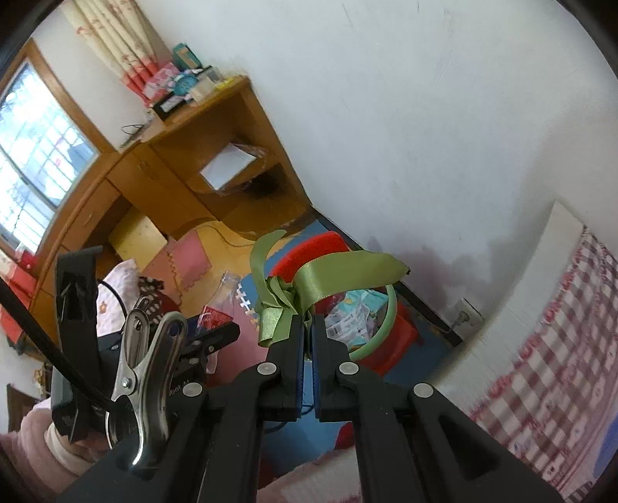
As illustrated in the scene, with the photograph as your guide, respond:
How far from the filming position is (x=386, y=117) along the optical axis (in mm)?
335

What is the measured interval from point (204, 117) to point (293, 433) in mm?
1412

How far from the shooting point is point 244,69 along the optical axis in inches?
22.45

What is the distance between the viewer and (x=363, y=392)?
0.07m

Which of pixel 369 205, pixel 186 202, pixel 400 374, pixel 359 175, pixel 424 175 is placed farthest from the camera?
pixel 186 202

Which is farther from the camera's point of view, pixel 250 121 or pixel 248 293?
pixel 248 293

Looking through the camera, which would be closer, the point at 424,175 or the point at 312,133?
the point at 424,175

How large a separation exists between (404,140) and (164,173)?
3.861ft

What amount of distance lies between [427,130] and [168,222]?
5.376 ft

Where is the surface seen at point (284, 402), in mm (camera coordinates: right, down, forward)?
(-8, 50, 69)

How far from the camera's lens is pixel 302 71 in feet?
1.29

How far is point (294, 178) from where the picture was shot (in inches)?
39.30

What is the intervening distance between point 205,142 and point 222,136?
94mm

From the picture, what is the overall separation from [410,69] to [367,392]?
0.34 metres

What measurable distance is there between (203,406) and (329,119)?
1.787 feet

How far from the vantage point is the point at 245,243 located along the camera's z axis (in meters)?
1.36

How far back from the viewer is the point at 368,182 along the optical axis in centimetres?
54.8

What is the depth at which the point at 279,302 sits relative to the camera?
0.13 meters

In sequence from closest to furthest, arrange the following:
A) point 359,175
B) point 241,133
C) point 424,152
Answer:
point 424,152 < point 359,175 < point 241,133

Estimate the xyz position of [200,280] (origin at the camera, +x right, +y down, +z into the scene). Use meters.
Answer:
(-0.657, 0.169, 1.341)

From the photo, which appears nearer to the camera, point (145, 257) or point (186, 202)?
point (186, 202)

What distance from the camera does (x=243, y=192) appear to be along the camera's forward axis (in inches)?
52.29

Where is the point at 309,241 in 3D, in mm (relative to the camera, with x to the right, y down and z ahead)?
(0, -23, 581)
